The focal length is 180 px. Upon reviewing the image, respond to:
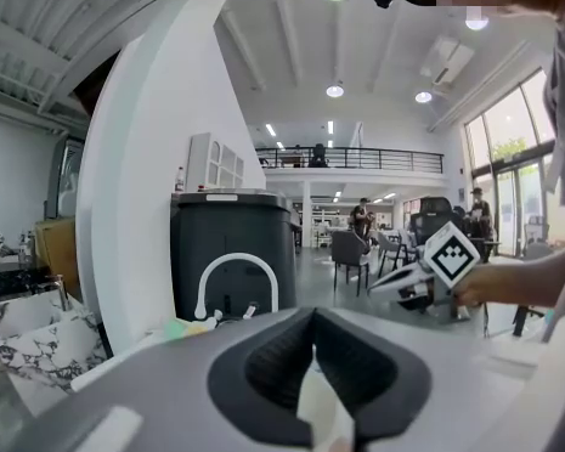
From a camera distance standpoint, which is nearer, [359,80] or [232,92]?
[232,92]

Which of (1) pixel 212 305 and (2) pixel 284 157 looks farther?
(2) pixel 284 157

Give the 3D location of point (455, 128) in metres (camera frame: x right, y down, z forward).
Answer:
(5.674, -3.289, 4.052)

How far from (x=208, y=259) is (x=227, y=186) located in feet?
6.245

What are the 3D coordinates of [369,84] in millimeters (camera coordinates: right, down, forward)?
(2747, -4683, 4628)

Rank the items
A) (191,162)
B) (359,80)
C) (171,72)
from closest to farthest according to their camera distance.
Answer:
1. (171,72)
2. (191,162)
3. (359,80)

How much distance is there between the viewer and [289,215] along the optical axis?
86.9cm

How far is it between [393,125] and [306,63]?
358.1 centimetres

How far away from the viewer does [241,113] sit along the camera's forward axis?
3.077 meters

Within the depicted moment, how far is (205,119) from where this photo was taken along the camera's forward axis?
2112 millimetres

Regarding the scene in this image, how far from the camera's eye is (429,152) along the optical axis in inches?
196.54

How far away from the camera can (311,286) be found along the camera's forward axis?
262.0 centimetres

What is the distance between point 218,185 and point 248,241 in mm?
1714

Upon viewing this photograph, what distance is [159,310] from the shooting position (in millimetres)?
665

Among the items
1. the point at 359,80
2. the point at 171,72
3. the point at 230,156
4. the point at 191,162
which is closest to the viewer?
the point at 171,72

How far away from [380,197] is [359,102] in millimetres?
3457

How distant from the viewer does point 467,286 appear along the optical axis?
7.84 inches

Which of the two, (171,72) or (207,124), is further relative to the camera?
(207,124)

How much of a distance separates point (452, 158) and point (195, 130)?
7285 millimetres

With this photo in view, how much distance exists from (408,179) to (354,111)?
296.3 cm

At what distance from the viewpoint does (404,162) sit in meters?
5.262

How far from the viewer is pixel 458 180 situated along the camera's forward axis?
4.273m

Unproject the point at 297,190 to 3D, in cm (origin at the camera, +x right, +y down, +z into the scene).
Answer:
(49.2, -124.2, 624.2)
